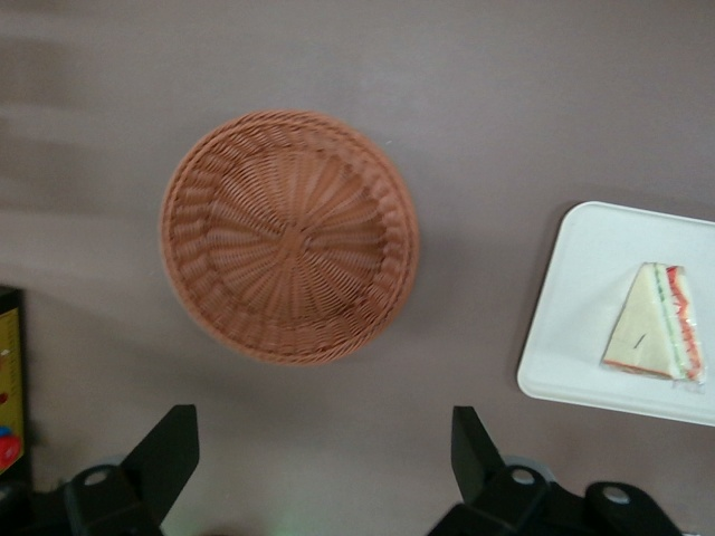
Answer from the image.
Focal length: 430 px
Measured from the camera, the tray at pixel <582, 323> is 558 millimetres away.
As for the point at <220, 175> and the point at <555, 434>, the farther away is the point at <555, 434>.
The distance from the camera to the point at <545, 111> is 493 millimetres.
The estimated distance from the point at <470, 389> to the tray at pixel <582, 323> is 169 millimetres.
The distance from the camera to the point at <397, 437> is 616 millimetres.
